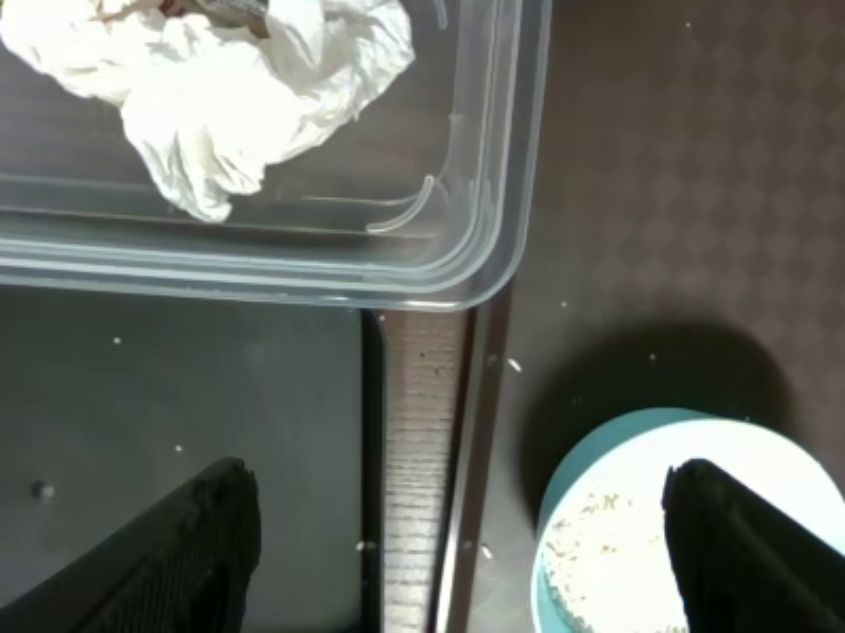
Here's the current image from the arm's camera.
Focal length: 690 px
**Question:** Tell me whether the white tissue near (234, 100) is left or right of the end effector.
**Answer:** I'm going with left.

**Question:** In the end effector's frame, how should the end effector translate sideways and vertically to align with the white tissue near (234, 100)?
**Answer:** The gripper should go 2.5 inches left and 1.0 inches up.

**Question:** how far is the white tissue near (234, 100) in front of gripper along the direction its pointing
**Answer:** Estimated 4.9 inches.

